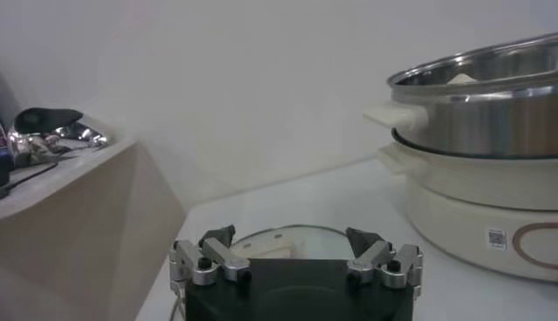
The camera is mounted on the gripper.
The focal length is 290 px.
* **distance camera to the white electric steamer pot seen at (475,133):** 26.9 cm
